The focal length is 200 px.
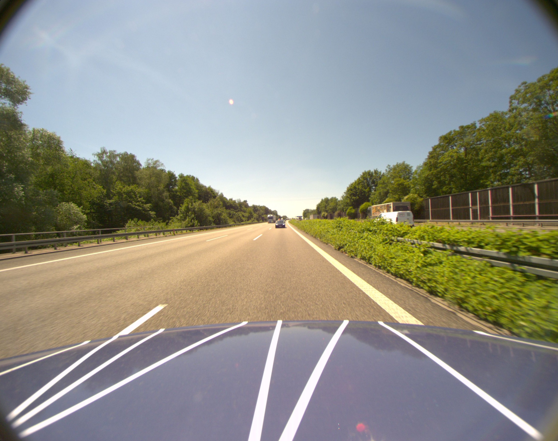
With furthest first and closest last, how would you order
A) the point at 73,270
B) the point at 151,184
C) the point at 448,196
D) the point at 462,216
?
the point at 151,184 → the point at 448,196 → the point at 462,216 → the point at 73,270

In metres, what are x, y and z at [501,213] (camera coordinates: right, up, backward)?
(24.22, 0.98, -21.48)

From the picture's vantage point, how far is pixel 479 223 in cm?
2350

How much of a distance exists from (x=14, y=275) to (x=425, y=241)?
45.1 ft

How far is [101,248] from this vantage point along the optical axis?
43.0ft

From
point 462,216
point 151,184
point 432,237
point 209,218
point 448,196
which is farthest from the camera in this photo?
point 151,184

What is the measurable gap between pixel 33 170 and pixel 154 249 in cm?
1955

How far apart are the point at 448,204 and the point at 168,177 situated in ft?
204

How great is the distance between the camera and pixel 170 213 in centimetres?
5648

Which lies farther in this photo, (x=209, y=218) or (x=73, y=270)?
(x=209, y=218)

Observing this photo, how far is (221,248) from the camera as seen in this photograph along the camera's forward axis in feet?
38.6

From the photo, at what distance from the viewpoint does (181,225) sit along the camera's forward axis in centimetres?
3369

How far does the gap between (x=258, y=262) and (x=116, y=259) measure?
696cm

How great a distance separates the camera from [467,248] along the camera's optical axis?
4.49 metres

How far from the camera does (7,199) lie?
1713cm

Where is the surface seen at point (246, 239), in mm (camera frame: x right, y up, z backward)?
(-2807, -1433, -16496)

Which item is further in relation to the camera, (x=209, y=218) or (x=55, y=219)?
(x=209, y=218)

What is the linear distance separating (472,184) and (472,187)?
73cm

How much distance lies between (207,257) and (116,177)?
5759 cm

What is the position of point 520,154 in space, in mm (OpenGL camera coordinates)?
(27487, 7823, -22412)

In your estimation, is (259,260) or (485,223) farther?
(485,223)

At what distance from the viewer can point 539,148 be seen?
1941 cm

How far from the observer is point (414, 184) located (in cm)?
3828
